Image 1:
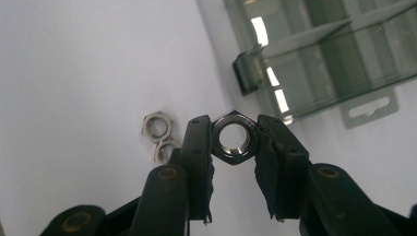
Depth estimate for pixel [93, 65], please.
Close to 17.6 cm.
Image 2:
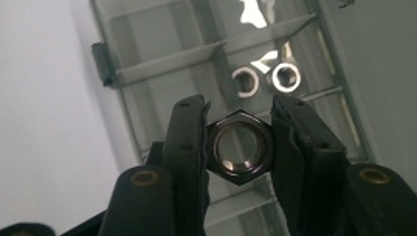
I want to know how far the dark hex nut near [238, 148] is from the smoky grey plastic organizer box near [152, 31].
~16.1 cm
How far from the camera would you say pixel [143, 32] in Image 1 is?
Depth: 18.0 cm.
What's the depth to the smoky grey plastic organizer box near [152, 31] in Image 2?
Approximately 23.0 cm.
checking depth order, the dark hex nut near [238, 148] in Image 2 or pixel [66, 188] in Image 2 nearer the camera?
It looks like the dark hex nut near [238, 148] in Image 2 is nearer.
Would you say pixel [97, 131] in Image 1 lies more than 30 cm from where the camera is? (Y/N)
N.
